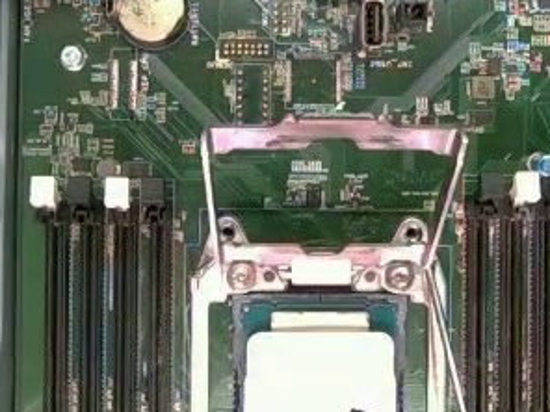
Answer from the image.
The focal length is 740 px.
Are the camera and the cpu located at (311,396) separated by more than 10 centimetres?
yes
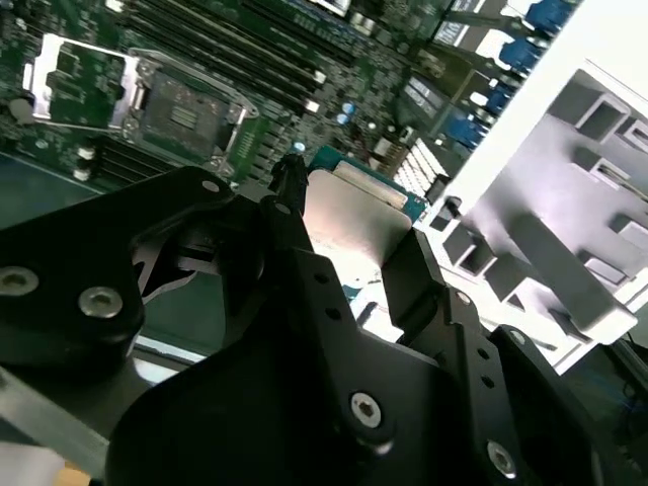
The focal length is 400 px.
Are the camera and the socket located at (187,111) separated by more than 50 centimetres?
no
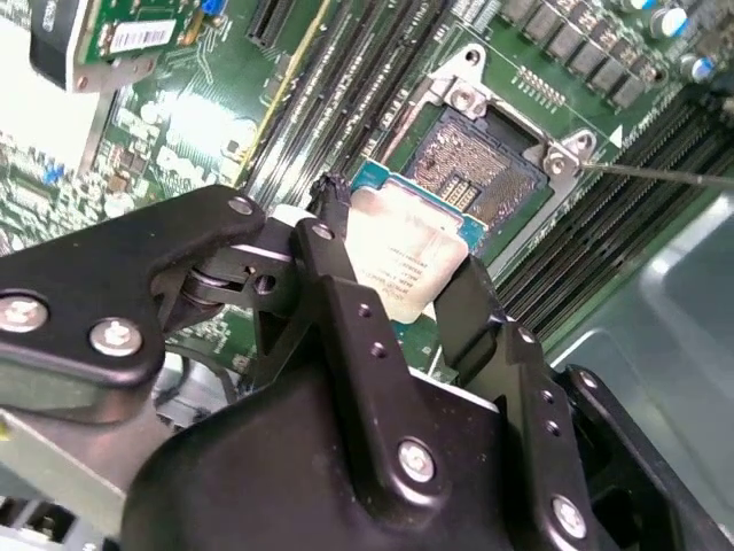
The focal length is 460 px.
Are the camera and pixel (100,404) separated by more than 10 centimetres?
no
